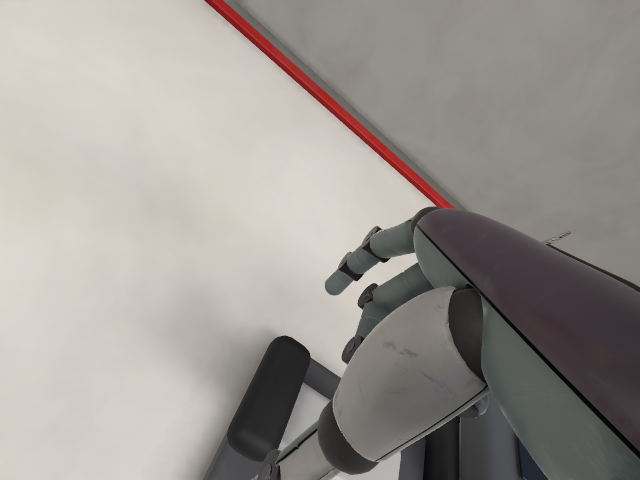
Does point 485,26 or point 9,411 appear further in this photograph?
point 485,26

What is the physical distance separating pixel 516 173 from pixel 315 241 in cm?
260.4

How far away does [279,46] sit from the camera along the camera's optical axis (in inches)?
93.63

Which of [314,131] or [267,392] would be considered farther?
[314,131]

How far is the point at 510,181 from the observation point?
2.546m

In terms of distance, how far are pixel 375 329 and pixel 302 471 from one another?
5.8 centimetres

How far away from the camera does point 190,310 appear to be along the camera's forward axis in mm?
308

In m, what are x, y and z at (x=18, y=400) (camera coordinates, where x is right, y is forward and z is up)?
(-0.202, 0.215, -0.108)

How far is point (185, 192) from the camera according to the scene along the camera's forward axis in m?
0.371

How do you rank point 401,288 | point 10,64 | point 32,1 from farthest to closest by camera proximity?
point 32,1 → point 10,64 → point 401,288

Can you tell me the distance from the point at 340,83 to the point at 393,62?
41.9cm

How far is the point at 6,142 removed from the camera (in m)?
0.291

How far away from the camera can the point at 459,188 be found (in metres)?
2.717

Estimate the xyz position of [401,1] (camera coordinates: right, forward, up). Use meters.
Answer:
(0.520, 2.050, 1.521)

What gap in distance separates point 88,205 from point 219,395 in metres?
0.215

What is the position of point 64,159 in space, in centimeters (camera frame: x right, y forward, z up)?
(-24.9, 31.3, 7.8)

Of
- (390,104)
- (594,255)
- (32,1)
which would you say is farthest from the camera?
(594,255)

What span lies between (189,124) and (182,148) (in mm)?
48

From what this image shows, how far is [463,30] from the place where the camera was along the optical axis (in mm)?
2043

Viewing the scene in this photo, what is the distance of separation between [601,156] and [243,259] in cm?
284.1

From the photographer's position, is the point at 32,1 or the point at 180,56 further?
the point at 180,56

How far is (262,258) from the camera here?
38.6 centimetres

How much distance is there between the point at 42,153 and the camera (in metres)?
0.304
